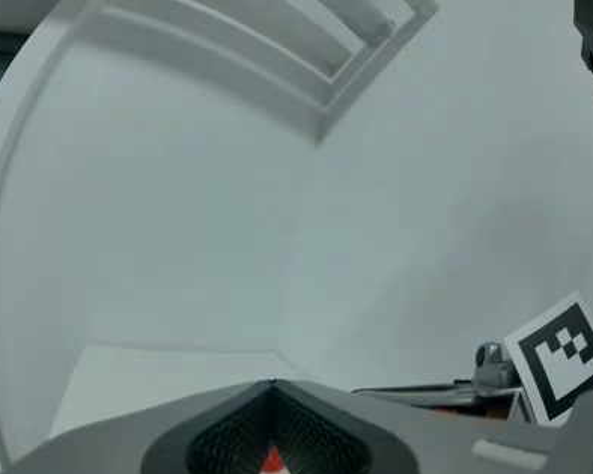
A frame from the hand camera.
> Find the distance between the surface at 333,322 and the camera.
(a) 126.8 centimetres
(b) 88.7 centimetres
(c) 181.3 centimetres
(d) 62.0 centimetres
(d) 62.0 centimetres
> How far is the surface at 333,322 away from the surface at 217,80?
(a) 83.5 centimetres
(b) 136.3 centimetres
(a) 83.5 centimetres
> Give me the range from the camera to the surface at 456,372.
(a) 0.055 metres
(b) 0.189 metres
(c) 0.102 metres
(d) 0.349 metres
(d) 0.349 metres
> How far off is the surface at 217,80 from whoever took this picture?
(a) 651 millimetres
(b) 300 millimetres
(a) 651 millimetres
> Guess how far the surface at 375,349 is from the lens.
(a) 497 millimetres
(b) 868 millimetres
(a) 497 millimetres
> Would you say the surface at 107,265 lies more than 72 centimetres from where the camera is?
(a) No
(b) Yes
(a) No
